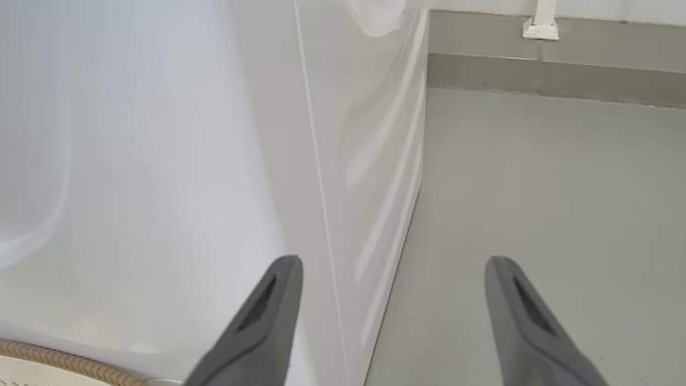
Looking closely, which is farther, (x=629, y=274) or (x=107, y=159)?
(x=629, y=274)

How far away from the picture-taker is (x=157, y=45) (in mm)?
167

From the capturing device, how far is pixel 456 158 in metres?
0.811

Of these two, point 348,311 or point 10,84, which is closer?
point 10,84

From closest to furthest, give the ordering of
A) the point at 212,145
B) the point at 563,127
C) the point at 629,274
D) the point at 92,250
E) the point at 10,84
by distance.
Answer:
the point at 212,145, the point at 10,84, the point at 92,250, the point at 629,274, the point at 563,127

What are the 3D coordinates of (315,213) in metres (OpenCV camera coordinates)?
(-0.015, 0.012, 0.255)

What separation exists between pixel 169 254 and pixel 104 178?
0.049 m

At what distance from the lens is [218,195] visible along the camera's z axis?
0.207 meters

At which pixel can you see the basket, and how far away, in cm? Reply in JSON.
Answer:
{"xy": [13, 347], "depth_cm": 37.8}

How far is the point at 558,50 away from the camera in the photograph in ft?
3.176

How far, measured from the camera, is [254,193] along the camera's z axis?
0.199 m

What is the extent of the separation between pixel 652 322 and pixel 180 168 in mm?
565

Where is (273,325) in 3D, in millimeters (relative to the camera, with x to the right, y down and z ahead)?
(-13, 25, 84)

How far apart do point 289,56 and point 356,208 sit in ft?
0.535

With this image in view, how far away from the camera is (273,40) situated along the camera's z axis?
18.3 cm

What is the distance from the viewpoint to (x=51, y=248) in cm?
27.7

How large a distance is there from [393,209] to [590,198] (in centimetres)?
38.4

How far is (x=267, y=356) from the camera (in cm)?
8.0
